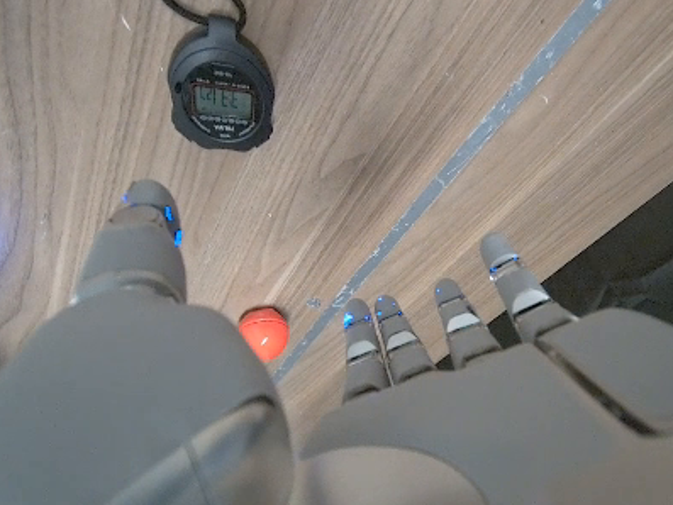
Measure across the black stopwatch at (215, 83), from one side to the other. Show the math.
True size ≈ 5.7 cm
Edge pixels: (168, 83), (272, 83)
Apparent size = 272 − 168 = 104 px
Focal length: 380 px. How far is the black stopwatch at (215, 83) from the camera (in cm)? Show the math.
Depth = focal length × true size ÷ apparent size = 380 × 5.7 ÷ 104 = 20.8 cm
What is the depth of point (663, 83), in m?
0.321
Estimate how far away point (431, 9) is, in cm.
23.3
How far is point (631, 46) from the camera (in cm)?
28.6
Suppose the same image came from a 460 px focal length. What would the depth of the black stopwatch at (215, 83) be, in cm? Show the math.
Depth = focal length × true size ÷ apparent size = 460 × 5.7 ÷ 104 = 25.2 cm
